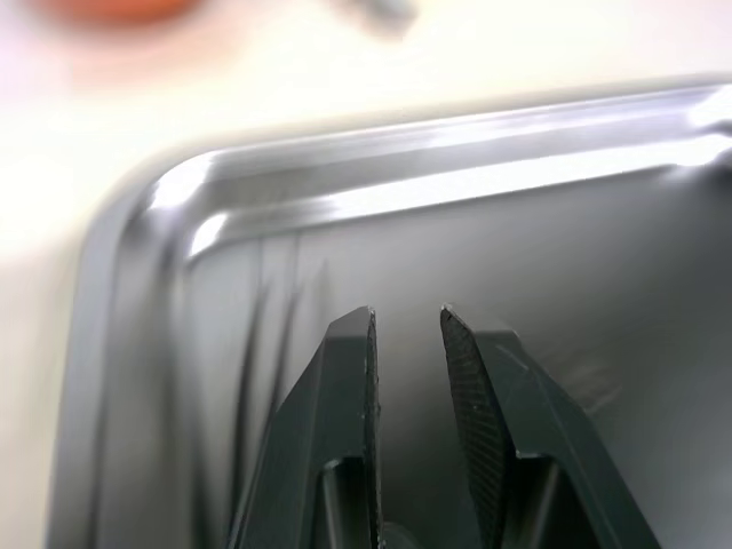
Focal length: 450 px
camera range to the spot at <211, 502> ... 4.8in
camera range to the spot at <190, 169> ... 6.9in
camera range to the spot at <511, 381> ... 2.7in
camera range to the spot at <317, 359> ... 3.0in
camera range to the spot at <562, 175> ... 8.2in
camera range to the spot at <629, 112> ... 8.4in
